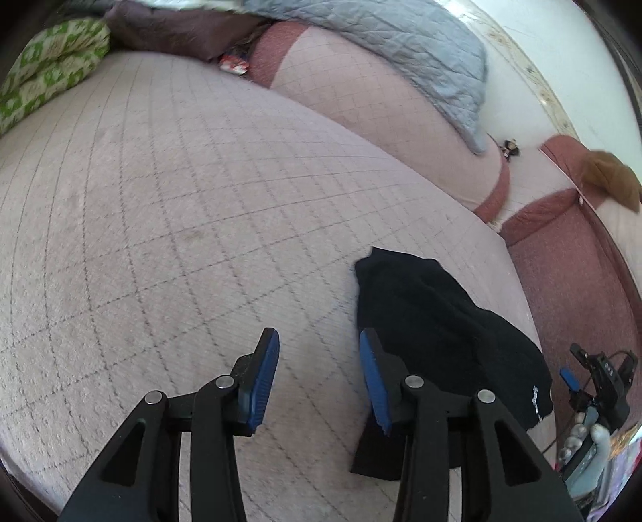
### what depth is point 317,237 at
Measure in millimeters. Tell me briefly.
Roughly 222 millimetres from the viewpoint.

### checking depth order, point 450,194 or point 108,295 nearer the camera? Answer in a sentence.
It's point 108,295.

### Distance of point 354,136 from camera < 200 millimetres? True or false?
False.

### Depth to point 416,95, please. Measure in millimeters. Tell me briefly.
Around 429 millimetres.

### Camera-to-point 180,94 range, in millimeters? Tell me briefly.
253 millimetres from the camera.

### How far away does point 306,276 sit from the point where this was shot, in millimeters? Tell me briefly.
About 191 millimetres from the camera.

